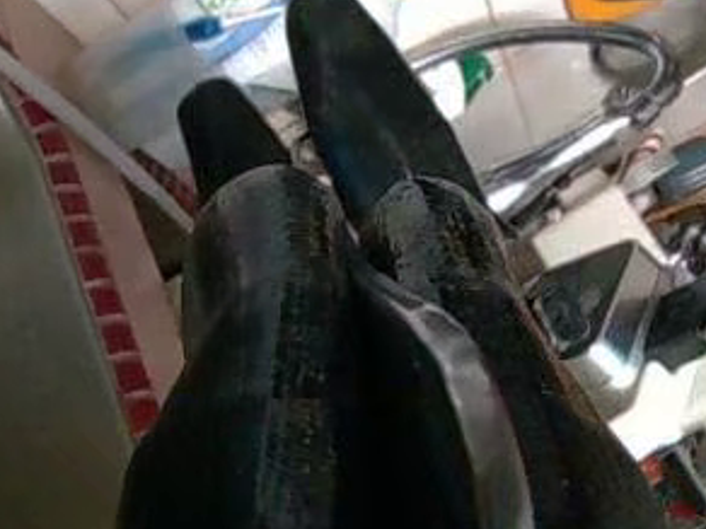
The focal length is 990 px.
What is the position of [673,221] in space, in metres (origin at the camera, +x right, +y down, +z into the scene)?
(0.292, -0.041, 0.912)

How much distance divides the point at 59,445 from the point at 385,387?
0.386m

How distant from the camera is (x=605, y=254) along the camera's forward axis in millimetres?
246

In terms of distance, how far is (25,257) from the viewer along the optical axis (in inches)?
17.94

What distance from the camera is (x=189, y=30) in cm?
52.1

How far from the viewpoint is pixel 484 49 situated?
764mm

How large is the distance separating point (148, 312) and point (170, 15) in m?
0.167

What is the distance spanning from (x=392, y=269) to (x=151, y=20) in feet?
1.581

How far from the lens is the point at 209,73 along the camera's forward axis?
537 mm

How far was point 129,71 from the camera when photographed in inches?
20.50

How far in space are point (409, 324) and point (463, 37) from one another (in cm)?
72.3

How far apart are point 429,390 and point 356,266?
0.019 metres

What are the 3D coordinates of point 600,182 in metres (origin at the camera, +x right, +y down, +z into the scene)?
(0.232, -0.078, 0.932)

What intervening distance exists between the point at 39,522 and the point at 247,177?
0.367 metres

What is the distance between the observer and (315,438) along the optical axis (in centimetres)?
6.2

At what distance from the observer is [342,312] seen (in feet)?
0.238

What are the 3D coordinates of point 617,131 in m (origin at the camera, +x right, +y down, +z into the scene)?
(0.179, -0.091, 0.668)

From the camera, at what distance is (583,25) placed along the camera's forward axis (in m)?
0.746
